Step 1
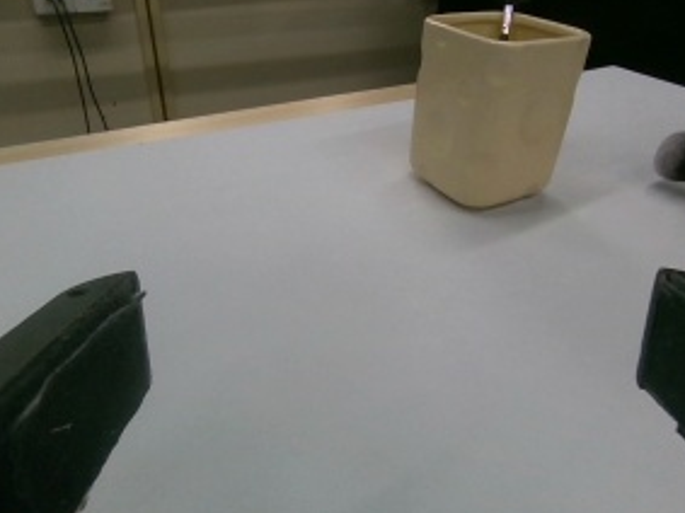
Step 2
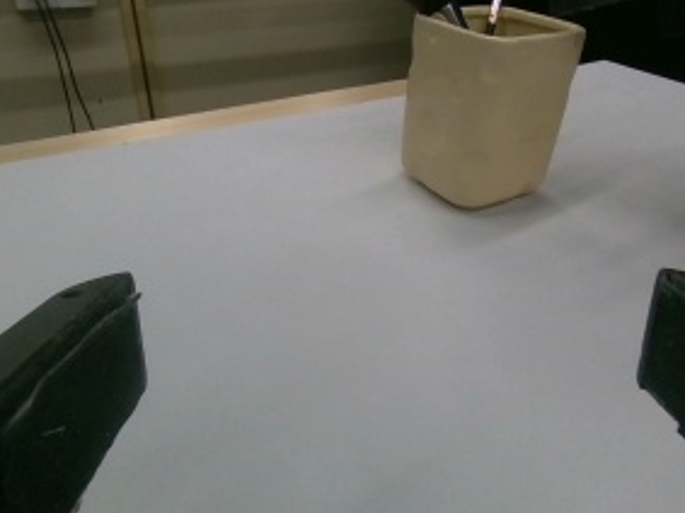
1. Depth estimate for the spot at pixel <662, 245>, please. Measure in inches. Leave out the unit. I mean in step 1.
12.8
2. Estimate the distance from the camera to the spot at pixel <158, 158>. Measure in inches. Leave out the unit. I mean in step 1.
15.7
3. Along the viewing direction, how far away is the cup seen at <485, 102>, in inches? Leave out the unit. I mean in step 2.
11.7
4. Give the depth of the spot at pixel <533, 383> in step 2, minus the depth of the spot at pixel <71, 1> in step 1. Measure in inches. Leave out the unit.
-39.7
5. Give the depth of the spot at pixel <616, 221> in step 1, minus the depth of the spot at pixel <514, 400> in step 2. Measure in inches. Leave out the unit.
5.1
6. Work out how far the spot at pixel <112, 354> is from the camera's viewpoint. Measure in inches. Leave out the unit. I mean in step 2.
3.2
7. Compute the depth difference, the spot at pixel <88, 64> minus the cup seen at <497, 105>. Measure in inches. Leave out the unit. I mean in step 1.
40.4
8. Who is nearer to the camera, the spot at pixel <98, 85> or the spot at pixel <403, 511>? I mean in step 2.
spot at pixel <403, 511>
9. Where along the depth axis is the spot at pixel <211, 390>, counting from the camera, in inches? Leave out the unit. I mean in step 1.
8.6
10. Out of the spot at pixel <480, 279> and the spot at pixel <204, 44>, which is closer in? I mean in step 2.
spot at pixel <480, 279>
